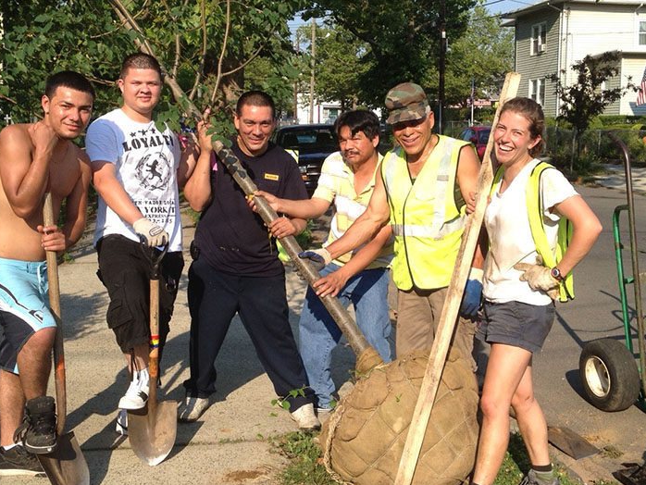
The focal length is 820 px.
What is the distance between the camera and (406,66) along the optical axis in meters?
26.8

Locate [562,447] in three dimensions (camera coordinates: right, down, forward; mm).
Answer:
(1350, 1155, 4635)

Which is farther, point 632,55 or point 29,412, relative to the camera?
point 632,55

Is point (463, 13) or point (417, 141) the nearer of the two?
point (417, 141)

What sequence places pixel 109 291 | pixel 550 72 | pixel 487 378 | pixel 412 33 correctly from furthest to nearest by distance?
pixel 550 72, pixel 412 33, pixel 109 291, pixel 487 378

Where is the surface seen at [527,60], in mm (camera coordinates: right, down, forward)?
(11522, -10222, 45398)

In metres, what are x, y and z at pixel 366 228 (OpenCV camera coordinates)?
(0.23, -0.08, 4.44)

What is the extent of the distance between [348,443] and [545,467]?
94 cm

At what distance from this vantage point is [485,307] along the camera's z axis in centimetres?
381

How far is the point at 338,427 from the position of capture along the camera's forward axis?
3.83 m

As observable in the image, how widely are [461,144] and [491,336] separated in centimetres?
107

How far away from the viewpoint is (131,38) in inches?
184

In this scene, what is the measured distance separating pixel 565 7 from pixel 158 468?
137 ft

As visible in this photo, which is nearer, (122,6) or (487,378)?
(487,378)

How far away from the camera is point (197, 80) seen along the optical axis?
16.4ft

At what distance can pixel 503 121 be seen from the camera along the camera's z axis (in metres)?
3.67

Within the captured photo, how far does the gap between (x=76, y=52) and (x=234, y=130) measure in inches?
42.1

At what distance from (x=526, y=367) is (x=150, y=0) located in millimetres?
3223

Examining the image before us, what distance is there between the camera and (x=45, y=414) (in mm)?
3813

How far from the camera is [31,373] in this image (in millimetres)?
4029

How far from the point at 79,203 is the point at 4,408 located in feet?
3.66

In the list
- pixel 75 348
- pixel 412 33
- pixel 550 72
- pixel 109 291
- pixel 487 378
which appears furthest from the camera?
pixel 550 72

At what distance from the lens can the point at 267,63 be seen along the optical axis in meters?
5.52
